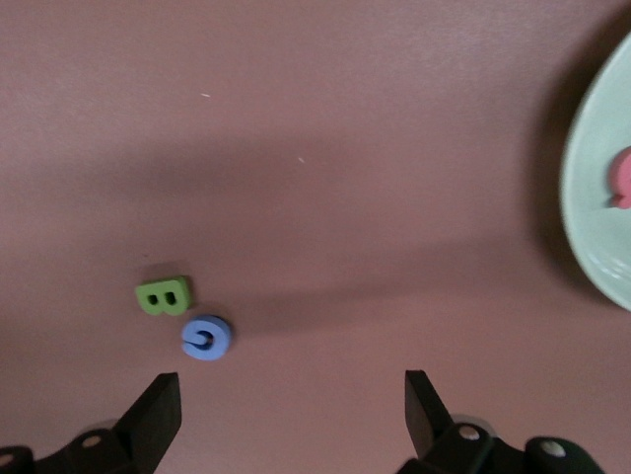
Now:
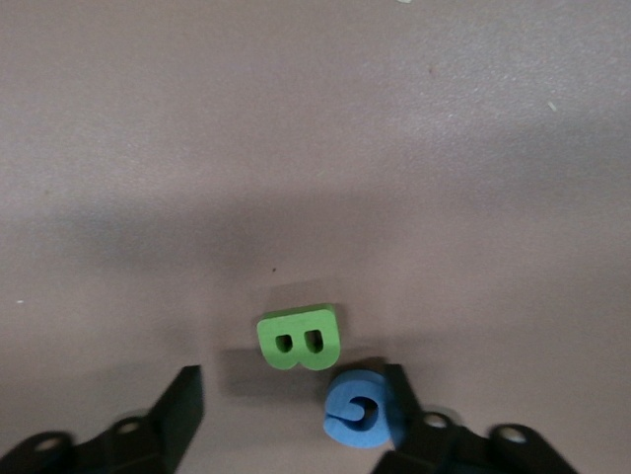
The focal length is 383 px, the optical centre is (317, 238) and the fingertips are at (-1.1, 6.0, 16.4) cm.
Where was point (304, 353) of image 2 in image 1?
[165, 305]
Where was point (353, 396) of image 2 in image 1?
[198, 330]
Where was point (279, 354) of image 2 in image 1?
[150, 305]
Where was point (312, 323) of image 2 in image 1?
[168, 288]
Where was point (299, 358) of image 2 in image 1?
[162, 308]
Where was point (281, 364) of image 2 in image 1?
[152, 312]
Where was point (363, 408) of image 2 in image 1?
[205, 337]
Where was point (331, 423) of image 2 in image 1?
[187, 346]
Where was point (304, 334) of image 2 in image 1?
[164, 294]
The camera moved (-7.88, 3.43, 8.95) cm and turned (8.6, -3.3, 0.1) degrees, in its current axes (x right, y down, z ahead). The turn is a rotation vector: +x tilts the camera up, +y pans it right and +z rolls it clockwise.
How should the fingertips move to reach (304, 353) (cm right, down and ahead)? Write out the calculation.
Match in image 1: (165, 305)
Lens distortion: small
Without the rotation = (165, 305) rotated by (-8.6, 3.3, -0.1) degrees = (185, 364)
Parallax in x = 185 - 304 = -119 px
Pixels from centre = 185 - 317 = -132 px
Depth = (focal length * move right - pixels from centre * move ahead) / parallax = (383 * (-7.88) - (-132) * 8.95) / (-119) = (-3018.04 - (-1181.4)) / (-119) = -1836.64 / (-119) = 15.4 cm
Right of the camera = (x - centre x) * depth / focal length = (304 - 317) * 15.4 / 383 = -0.5 cm
Down from the camera = (y - centre y) * depth / focal length = (353 - 238) * 15.4 / 383 = 4.6 cm
From the fingertips = (right, down, depth) - fingertips = (-0.5, 4.6, 15.4) - (-1.1, 6.0, 16.4) = (0.6, -1.4, -1.0) cm
If I closed now, would that point be between the fingertips? maybe
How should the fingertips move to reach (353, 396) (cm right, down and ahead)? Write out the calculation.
Match in image 1: (198, 330)
Lens distortion: small
Without the rotation = (198, 330) rotated by (-8.6, 3.3, -0.1) degrees = (217, 392)
Parallax in x = 217 - 353 = -136 px
Pixels from centre = 217 - 317 = -100 px
Depth = (focal length * move right - pixels from centre * move ahead) / parallax = (383 * (-7.88) - (-100) * 8.95) / (-136) = (-3018.04 - (-895)) / (-136) = -2123.04 / (-136) = 15.6 cm
Right of the camera = (x - centre x) * depth / focal length = (353 - 317) * 15.6 / 383 = 1.5 cm
Down from the camera = (y - centre y) * depth / focal length = (396 - 238) * 15.6 / 383 = 6.4 cm
From the fingertips = (right, down, depth) - fingertips = (1.5, 6.4, 15.6) - (-1.1, 6.0, 16.4) = (2.6, 0.4, -0.8) cm
If I closed now, would that point be between the fingertips? maybe
